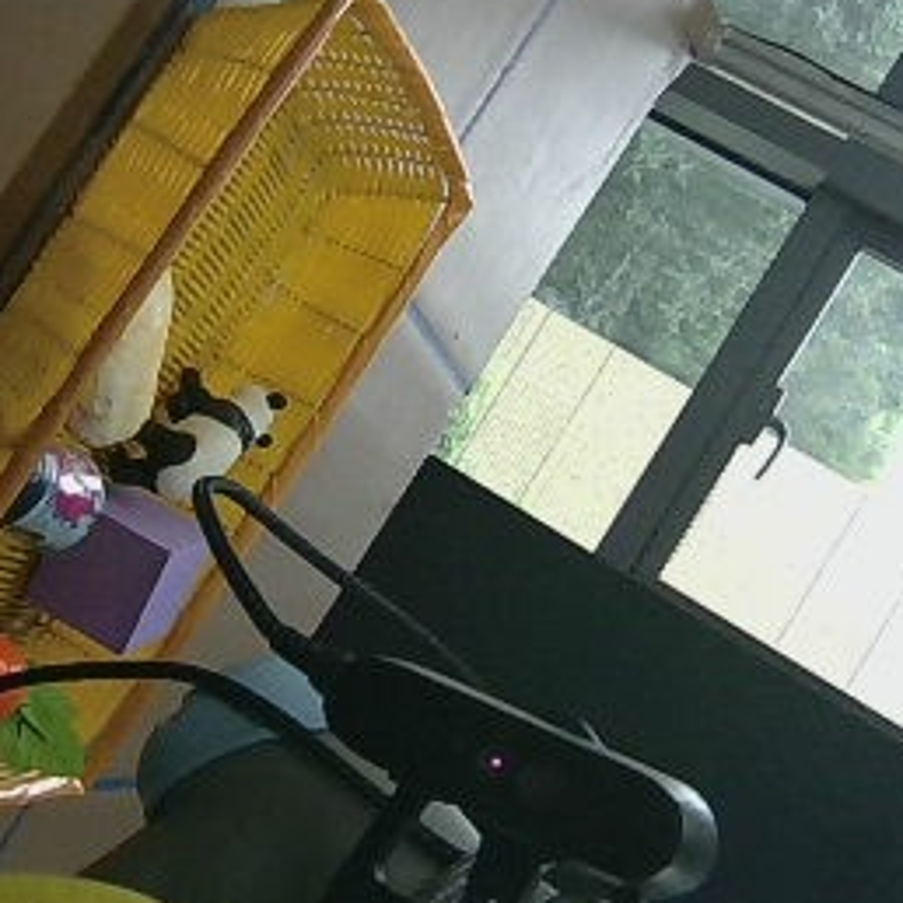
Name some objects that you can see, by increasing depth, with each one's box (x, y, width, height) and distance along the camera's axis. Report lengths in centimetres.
purple box: [28, 486, 182, 168]; 78.3 cm
panda plush toy: [105, 368, 182, 136]; 81.2 cm

